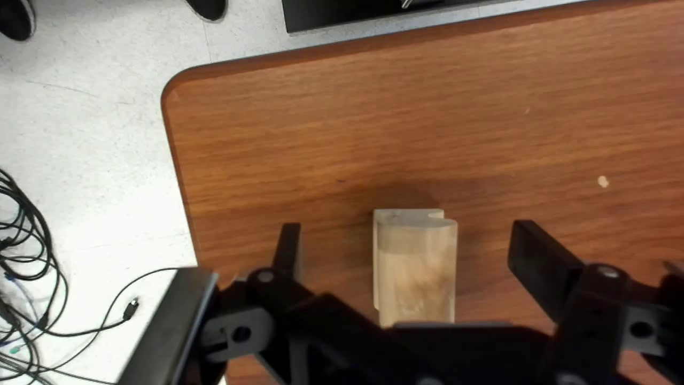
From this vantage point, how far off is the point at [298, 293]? The depth of the point at [298, 293] is 4.1 in.
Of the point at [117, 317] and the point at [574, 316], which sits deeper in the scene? Of the point at [117, 317] and the point at [574, 316], the one farther from the camera is the point at [117, 317].
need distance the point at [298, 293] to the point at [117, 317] Taking depth into account, the point at [298, 293] and the point at [117, 317] are 43.7 in apart.
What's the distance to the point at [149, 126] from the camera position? Along the camera's viewing axis, the point at [149, 126] is 35.8 in out.
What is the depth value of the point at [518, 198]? The depth of the point at [518, 198] is 7.0 in.
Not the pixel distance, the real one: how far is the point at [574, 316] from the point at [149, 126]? Taking depth into account, the point at [574, 316] and the point at [149, 126] are 38.4 in apart.
